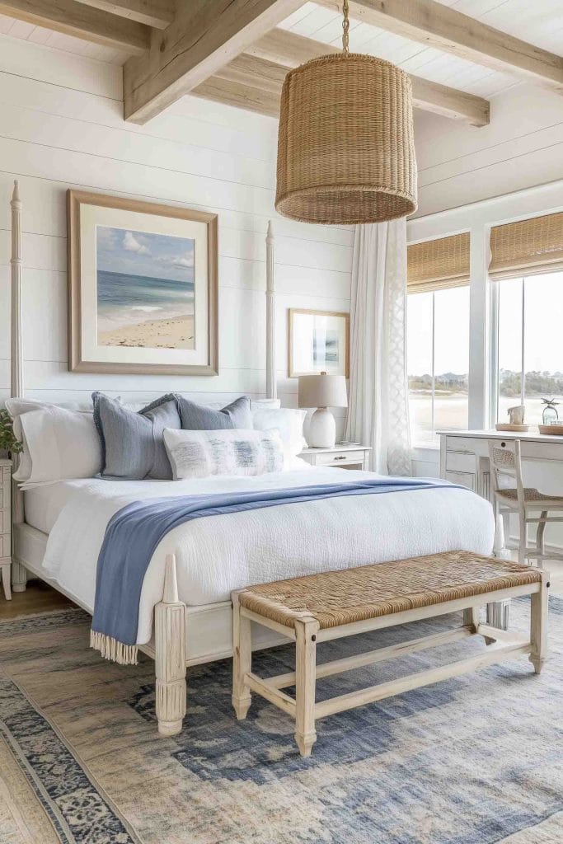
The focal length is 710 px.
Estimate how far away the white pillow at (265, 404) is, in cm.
473.8
